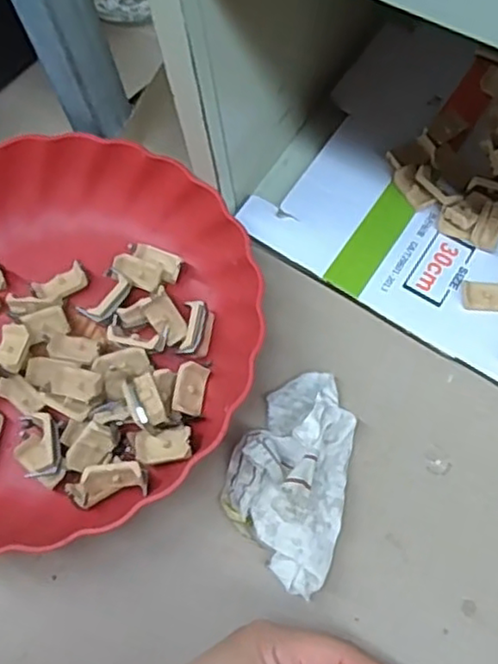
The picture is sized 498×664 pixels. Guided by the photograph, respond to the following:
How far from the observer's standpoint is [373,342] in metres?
0.403

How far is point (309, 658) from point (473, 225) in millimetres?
275

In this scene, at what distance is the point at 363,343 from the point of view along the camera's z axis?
0.404m

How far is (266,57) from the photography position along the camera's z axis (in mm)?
388

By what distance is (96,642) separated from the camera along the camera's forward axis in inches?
14.14

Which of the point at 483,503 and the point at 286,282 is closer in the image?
the point at 483,503

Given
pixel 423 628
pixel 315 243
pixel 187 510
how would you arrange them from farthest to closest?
1. pixel 315 243
2. pixel 187 510
3. pixel 423 628

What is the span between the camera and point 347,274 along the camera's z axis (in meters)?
0.413

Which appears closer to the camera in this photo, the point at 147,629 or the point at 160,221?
the point at 147,629

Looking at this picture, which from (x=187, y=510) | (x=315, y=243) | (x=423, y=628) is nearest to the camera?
(x=423, y=628)

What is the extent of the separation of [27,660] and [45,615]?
23 mm

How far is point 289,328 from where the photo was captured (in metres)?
0.411

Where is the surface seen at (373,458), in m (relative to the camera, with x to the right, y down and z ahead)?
(0.074, 0.075, 0.381)

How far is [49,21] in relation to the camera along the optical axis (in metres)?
0.373

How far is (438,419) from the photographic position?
15.24 inches

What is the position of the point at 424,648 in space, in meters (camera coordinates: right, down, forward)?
(0.093, 0.168, 0.335)

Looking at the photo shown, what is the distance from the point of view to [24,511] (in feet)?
1.247

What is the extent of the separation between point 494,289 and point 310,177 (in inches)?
5.63

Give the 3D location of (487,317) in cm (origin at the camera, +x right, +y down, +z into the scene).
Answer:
(14.8, -0.9, 39.4)

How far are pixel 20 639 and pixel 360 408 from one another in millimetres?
226

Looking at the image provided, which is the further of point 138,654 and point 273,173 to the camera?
point 273,173

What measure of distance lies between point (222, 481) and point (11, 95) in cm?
33.9

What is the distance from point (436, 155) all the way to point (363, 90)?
0.074 metres
